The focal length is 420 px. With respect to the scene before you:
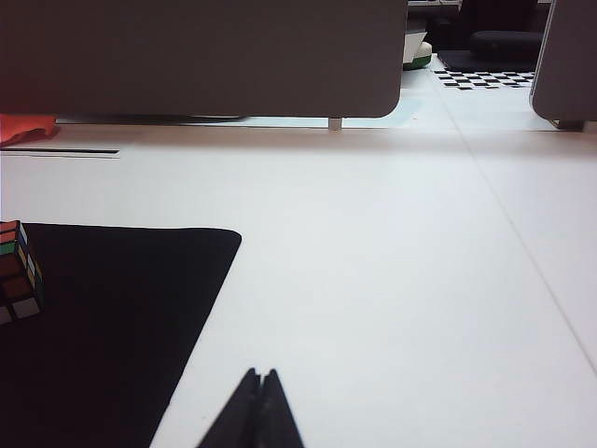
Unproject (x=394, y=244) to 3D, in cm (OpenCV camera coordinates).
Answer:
(8.9, 2.1, 41.7)

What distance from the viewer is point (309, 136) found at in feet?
2.287

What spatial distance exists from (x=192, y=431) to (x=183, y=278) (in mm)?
149

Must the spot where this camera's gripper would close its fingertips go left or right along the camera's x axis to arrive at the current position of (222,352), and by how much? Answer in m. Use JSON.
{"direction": "left", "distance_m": 0.049}

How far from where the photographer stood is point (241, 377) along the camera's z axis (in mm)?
282

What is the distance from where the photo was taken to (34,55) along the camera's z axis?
0.692 metres

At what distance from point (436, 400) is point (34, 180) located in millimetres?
557

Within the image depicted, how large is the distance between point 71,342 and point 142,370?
6.6 cm

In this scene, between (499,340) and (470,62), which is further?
(470,62)

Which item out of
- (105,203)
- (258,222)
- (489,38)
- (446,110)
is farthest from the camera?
(489,38)

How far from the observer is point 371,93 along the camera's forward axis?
2.234ft

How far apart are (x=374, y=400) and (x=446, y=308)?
10.8cm

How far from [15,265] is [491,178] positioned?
1.683 ft

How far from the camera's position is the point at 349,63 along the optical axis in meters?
0.656

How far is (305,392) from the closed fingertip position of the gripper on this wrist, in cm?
18.9

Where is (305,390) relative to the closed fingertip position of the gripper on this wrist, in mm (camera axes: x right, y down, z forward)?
(10, 70, 177)

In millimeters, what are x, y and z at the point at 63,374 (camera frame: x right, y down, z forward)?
(-159, 101, 283)

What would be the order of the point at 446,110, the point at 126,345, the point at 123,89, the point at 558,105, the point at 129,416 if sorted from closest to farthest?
the point at 129,416
the point at 126,345
the point at 558,105
the point at 123,89
the point at 446,110

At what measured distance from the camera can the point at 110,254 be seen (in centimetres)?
40.7

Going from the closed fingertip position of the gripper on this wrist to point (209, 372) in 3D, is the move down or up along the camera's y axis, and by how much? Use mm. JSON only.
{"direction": "down", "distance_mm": 64}

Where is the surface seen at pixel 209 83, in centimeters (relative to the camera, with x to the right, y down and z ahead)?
(-15.4, -22.7, 69.4)

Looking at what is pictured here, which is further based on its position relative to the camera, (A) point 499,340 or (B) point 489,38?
(B) point 489,38

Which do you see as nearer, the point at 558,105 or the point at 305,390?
the point at 305,390

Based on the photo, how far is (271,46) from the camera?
652 mm

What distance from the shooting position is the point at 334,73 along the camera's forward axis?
0.668m

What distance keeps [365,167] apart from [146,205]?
0.287 metres

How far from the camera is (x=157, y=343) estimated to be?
306 mm
